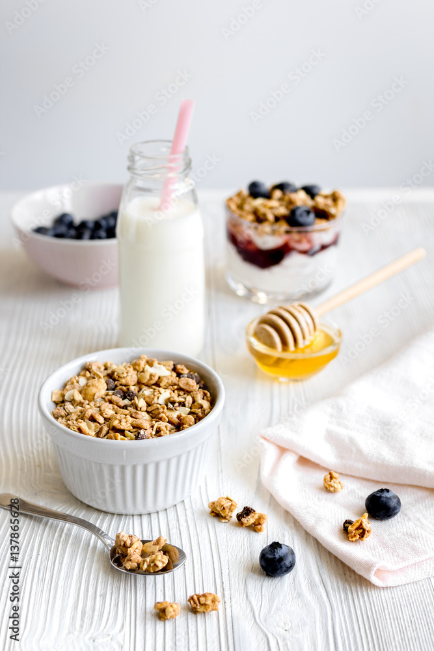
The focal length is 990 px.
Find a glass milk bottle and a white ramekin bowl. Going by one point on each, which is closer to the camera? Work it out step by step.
Glass milk bottle: pixel (161, 252), depth ≈ 62.6 cm
White ramekin bowl: pixel (132, 459), depth ≈ 51.2 cm
Compare the depths: 51.2 < 62.6
Closer: white ramekin bowl
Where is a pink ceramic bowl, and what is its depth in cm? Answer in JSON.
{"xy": [69, 252], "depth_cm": 70.8}
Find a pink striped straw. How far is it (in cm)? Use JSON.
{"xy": [177, 146], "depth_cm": 61.0}
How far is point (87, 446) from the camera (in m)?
0.511
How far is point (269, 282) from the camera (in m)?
0.733
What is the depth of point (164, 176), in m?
0.617
